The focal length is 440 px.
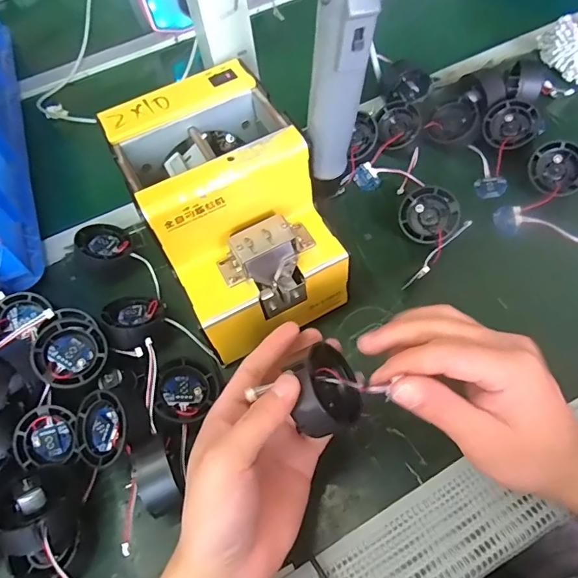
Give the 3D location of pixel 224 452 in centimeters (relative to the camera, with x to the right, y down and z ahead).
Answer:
(-3.4, 8.6, 23.3)

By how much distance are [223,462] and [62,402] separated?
0.591 ft

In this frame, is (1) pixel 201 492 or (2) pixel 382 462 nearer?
(1) pixel 201 492

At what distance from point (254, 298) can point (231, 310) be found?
0.063 ft

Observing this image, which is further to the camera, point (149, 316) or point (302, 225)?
point (149, 316)

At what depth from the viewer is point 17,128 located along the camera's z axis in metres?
0.578

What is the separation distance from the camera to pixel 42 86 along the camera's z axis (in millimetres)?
646

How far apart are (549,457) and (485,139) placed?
0.338 m

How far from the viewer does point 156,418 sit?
0.323 metres

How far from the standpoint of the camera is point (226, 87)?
1.149 feet

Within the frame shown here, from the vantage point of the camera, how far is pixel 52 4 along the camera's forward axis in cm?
88.2

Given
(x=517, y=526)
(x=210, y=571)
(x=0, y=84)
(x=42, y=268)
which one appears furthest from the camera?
(x=0, y=84)

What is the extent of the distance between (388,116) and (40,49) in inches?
31.07

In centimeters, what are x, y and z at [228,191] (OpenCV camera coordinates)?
(-4.2, -6.7, 30.5)

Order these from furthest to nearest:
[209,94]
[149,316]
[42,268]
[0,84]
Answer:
[0,84], [42,268], [149,316], [209,94]

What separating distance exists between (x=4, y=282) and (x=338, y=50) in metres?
0.358

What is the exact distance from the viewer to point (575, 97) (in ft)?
1.677

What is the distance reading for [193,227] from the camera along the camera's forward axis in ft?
1.126

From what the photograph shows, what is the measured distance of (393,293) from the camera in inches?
15.72

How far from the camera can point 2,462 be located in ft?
1.114

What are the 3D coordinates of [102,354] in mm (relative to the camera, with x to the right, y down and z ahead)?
(-147, 52, 352)

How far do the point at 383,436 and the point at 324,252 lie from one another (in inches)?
5.72

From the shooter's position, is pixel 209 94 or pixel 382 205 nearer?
pixel 209 94
